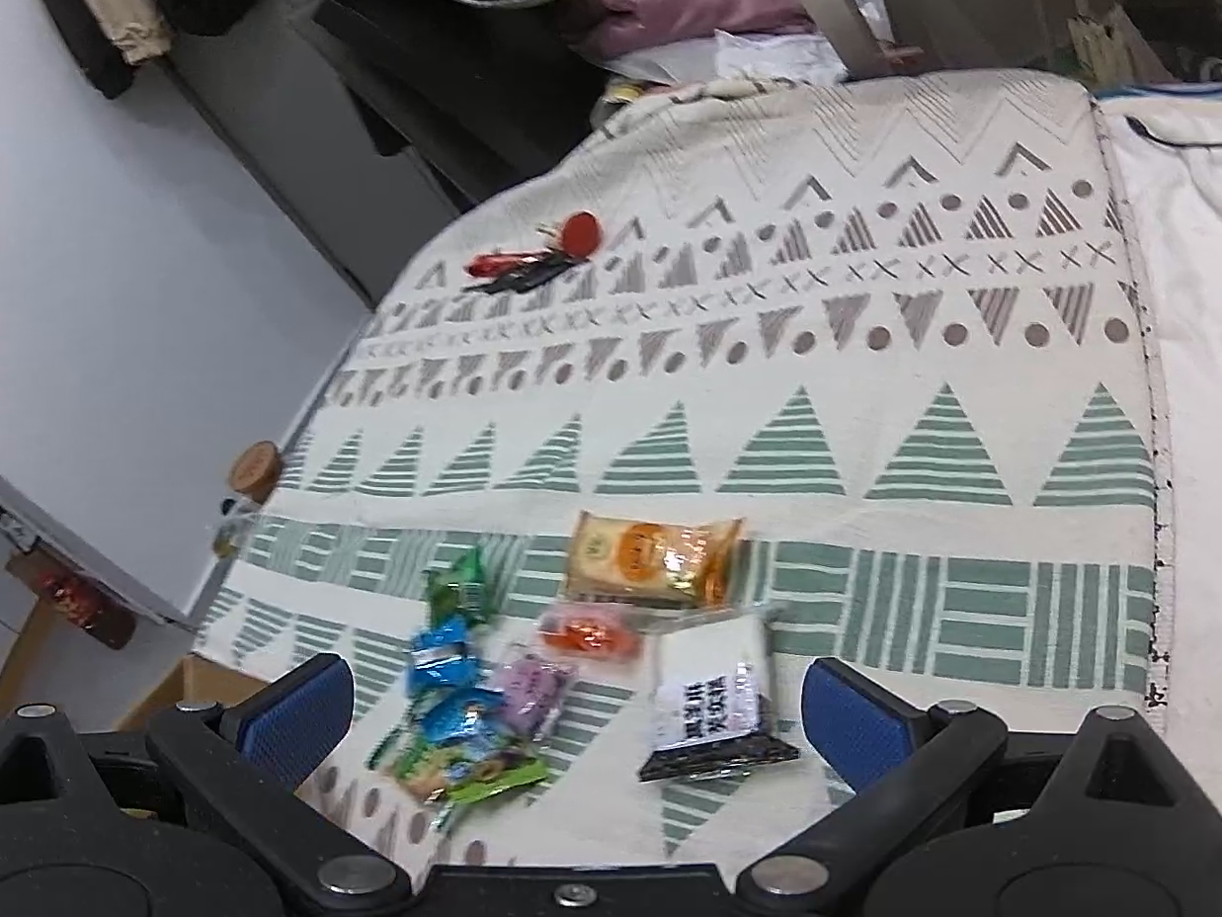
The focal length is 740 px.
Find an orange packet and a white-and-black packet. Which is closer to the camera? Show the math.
Orange packet: pixel (649, 558), depth ≈ 35.7 cm
White-and-black packet: pixel (711, 706), depth ≈ 28.6 cm
Depths: 28.6 < 35.7
Closer to the camera: white-and-black packet
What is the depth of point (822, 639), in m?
0.30
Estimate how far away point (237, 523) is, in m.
1.42
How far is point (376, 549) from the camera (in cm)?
53.7
